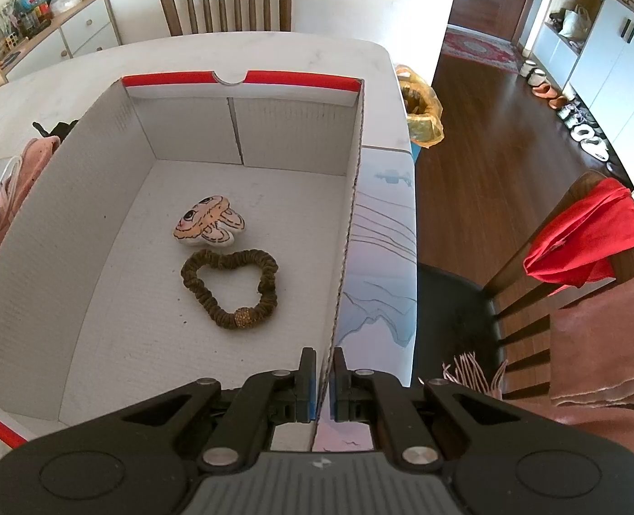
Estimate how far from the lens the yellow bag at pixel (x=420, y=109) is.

1.16 m

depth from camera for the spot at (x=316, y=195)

0.30 m

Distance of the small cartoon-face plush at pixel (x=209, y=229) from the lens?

0.25 m

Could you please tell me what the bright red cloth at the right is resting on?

The back of a wooden chair

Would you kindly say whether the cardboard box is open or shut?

The cardboard box is open at the top.

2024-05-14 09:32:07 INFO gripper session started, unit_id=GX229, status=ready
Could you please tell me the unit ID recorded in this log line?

GX229

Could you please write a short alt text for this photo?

A two-jawed gripper reaches toward an open cardboard box on a table, with a few small items inside.

